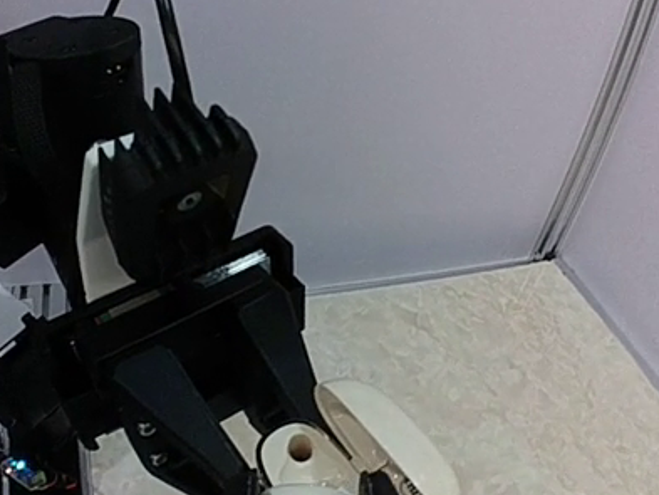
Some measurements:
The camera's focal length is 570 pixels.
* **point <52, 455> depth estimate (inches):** 18.1
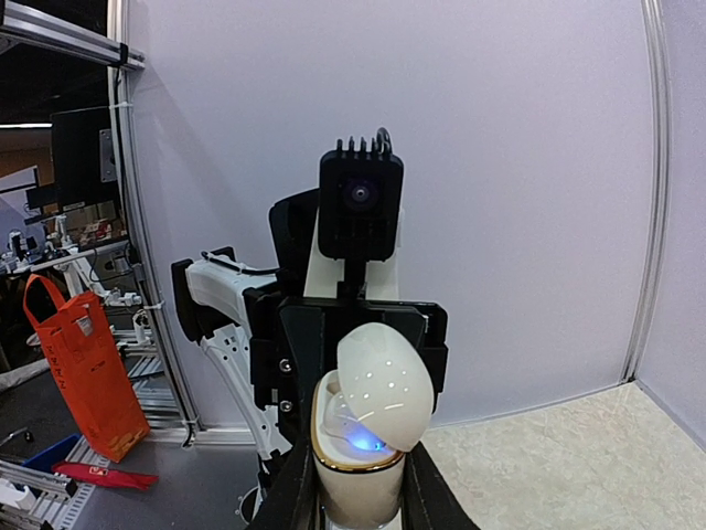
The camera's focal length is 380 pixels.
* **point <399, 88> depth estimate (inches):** 21.6
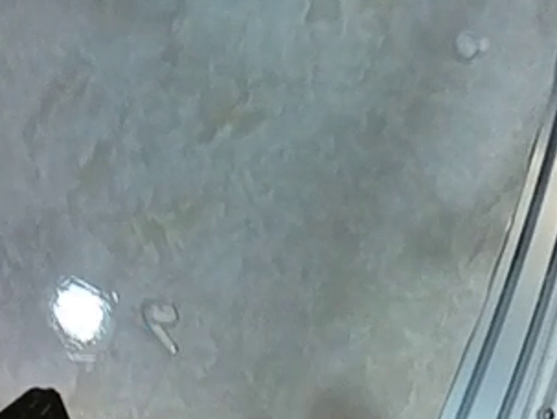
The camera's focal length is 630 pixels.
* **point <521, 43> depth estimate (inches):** 18.5
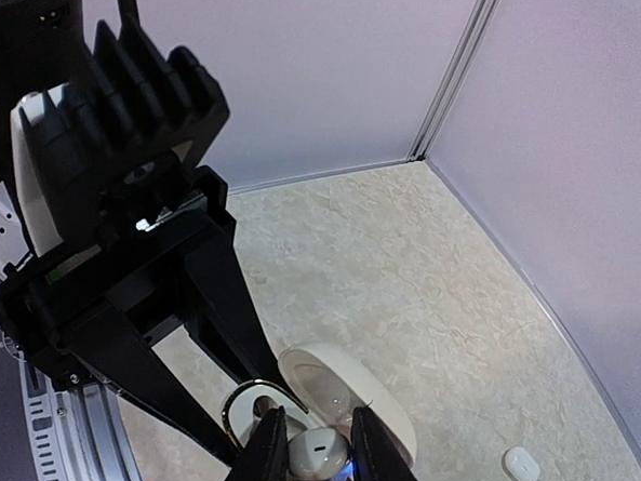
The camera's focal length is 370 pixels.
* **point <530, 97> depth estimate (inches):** 22.6
